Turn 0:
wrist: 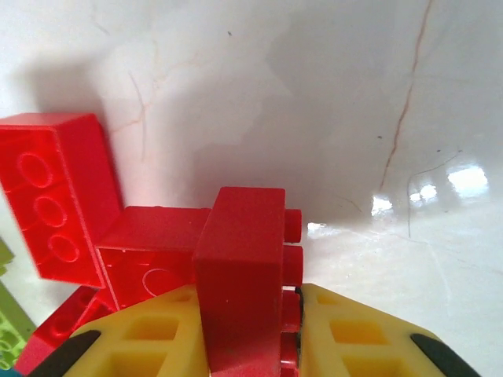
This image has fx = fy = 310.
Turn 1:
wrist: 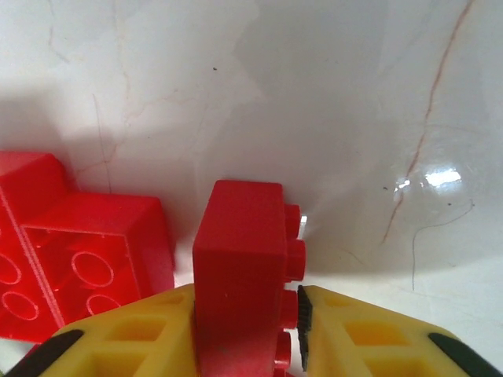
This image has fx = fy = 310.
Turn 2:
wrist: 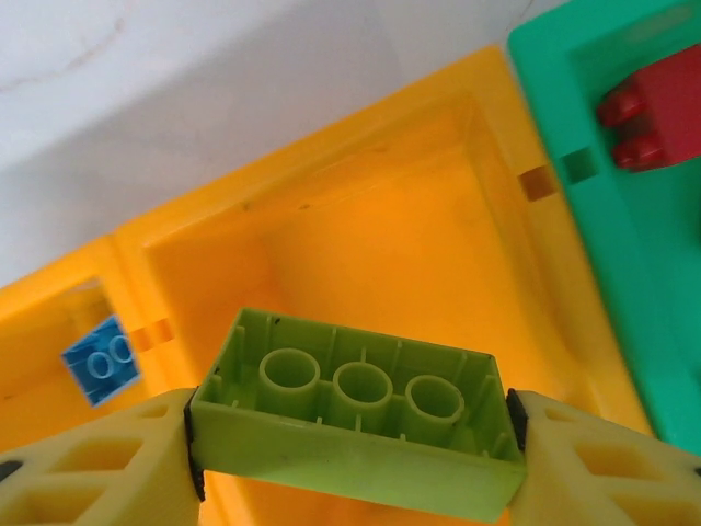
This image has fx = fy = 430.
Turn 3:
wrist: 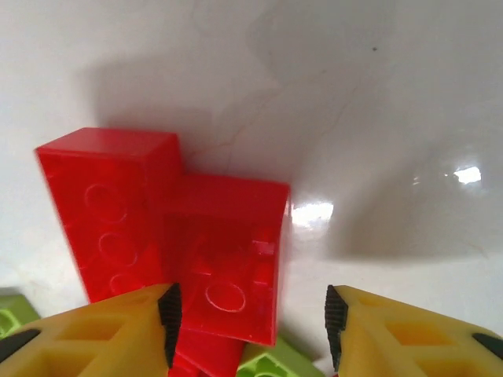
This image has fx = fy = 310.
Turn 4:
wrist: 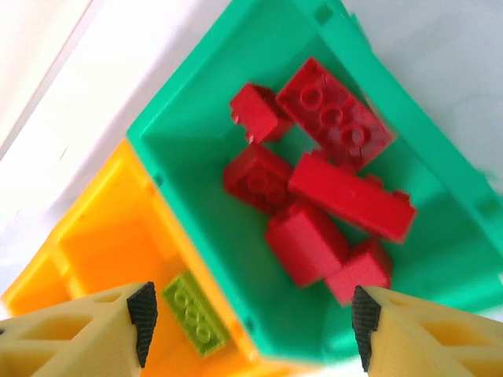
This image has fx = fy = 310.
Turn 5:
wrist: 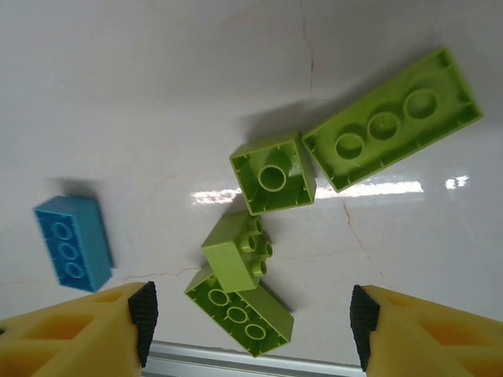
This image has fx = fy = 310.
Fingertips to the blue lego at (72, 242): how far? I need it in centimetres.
Roughly 15.9 cm.

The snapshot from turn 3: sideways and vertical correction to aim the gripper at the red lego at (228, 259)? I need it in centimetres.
Left by 0.7 cm, then up by 1.7 cm.

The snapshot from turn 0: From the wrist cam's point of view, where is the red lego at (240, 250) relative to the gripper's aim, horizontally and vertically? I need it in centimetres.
Left by 0.3 cm, then up by 3.1 cm.

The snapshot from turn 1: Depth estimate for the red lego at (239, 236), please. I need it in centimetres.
Roughly 6.9 cm.

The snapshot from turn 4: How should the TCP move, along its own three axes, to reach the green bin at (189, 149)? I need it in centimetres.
Left by 4.1 cm, then up by 0.7 cm, then forward by 11.5 cm.

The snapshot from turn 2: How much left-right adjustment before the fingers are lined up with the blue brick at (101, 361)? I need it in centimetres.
Left by 12.0 cm.

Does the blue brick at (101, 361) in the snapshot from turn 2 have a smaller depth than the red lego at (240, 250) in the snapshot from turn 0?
No.

